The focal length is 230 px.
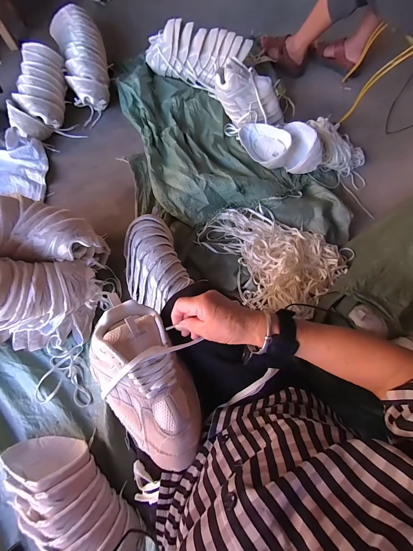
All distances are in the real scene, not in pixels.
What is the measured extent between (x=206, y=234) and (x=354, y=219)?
676 mm

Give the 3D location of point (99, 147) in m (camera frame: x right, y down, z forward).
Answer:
(-0.480, -0.571, 1.022)

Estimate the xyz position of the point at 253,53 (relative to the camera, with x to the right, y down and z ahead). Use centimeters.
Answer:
(24.2, -114.6, 118.0)

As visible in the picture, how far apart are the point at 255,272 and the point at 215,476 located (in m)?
0.597

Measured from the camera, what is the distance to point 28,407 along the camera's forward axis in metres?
0.712

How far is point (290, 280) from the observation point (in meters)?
0.751

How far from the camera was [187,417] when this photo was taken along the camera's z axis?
0.340m

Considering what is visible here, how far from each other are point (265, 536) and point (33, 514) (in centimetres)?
68.2

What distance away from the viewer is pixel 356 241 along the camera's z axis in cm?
88.8

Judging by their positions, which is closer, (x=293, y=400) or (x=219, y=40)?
(x=293, y=400)

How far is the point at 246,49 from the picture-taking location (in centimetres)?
95.3

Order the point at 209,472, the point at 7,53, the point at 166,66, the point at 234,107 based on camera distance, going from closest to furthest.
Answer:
the point at 209,472
the point at 234,107
the point at 166,66
the point at 7,53

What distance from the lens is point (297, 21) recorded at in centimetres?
129.4

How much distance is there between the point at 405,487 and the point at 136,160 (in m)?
1.126

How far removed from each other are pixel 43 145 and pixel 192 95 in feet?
2.309

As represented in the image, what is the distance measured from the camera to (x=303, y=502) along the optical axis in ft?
0.645

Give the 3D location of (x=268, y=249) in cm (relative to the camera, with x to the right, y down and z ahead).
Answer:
(21.8, -9.4, 80.9)

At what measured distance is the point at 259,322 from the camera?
0.307 metres

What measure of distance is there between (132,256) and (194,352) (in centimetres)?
41.9

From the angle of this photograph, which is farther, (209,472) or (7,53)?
(7,53)

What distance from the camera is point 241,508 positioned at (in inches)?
7.73

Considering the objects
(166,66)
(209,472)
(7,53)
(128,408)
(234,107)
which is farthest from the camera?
(7,53)
